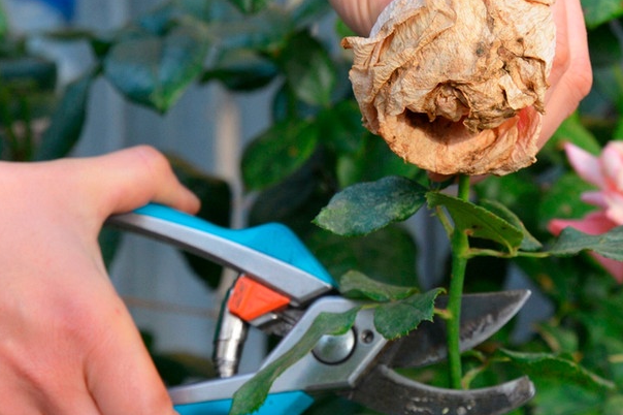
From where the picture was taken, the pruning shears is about 20.3 in away.
